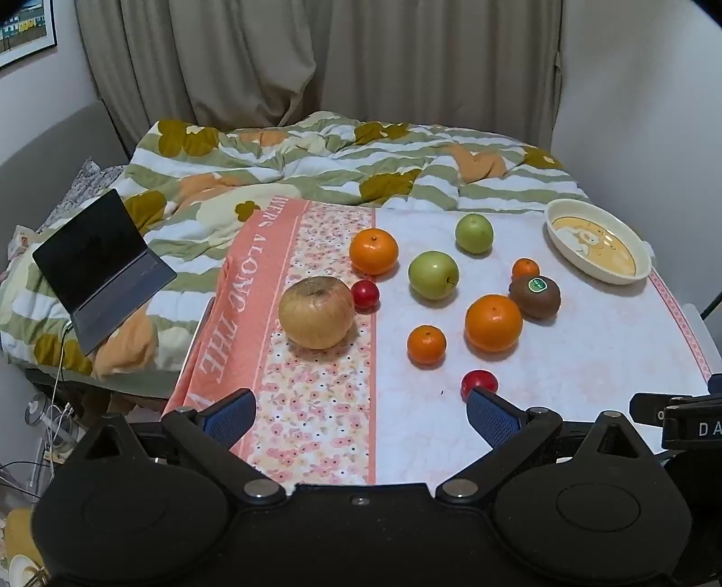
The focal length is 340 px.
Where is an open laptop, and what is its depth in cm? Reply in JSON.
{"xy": [101, 271], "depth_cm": 69.6}
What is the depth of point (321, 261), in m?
0.425
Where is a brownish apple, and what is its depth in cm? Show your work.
Position in the image: (317, 312)
Edge pixels: (278, 313), (355, 313)
Span in the image = 355 - 278 = 77 px
True span ≈ 7.2 cm
Distance = focal length × true span / span in the image = 340 × 7.2 / 77 = 31.8 cm
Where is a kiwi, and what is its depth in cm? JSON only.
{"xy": [534, 296], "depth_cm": 33.5}
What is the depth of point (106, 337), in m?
0.601
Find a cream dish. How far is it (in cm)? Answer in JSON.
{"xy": [597, 240], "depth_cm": 45.5}
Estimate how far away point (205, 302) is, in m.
0.646
